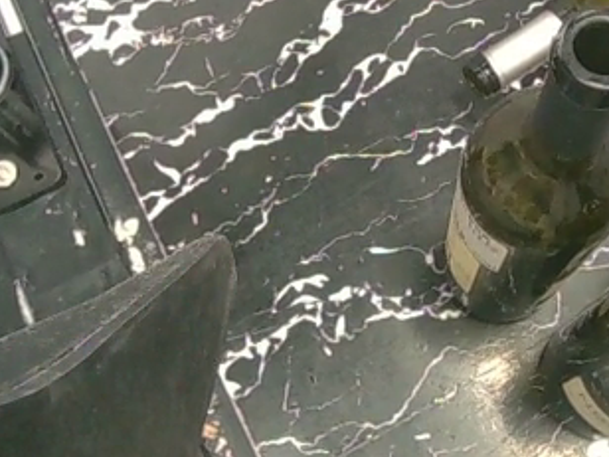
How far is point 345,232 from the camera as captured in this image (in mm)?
515

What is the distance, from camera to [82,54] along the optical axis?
57.6 centimetres

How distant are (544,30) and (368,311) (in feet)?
0.70

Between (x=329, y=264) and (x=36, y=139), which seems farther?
(x=36, y=139)

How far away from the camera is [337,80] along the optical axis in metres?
0.55

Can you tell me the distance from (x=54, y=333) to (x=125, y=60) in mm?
496

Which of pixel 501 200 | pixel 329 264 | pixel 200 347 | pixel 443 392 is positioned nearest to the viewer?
pixel 200 347

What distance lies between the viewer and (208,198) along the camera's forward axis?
533mm

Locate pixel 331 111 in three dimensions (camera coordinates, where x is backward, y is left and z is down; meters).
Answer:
(-0.540, -0.019, -0.081)

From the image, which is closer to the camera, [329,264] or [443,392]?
[443,392]

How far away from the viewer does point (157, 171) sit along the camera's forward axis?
1.782 ft

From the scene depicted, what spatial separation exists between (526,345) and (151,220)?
0.842 feet

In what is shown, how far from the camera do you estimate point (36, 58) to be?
0.58 metres

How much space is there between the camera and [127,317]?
0.352 feet

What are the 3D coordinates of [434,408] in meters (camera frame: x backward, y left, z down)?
(-0.477, -0.079, 0.109)

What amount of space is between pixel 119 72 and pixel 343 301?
23.1cm

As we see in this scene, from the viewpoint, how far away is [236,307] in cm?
51.1

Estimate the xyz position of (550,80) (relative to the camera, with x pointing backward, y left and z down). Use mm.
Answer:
(-230, -76, -46)

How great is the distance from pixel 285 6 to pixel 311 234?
17.5cm

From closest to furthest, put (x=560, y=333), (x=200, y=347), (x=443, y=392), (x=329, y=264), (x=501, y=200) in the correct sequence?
(x=200, y=347), (x=501, y=200), (x=560, y=333), (x=443, y=392), (x=329, y=264)

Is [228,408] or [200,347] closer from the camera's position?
[200,347]

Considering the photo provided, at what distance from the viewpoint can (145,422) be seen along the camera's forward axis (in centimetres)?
11.3
